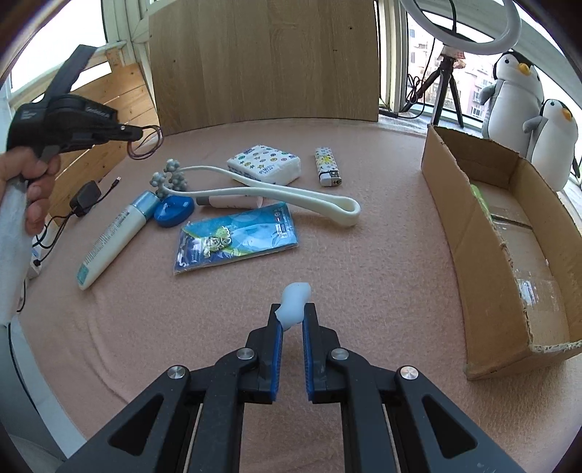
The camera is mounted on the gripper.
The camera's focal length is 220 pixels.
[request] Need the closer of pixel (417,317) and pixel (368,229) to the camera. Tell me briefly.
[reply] Looks like pixel (417,317).
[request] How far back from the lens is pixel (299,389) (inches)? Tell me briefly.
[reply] 4.5 inches from the camera.
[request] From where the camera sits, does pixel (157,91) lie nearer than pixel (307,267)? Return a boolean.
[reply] False
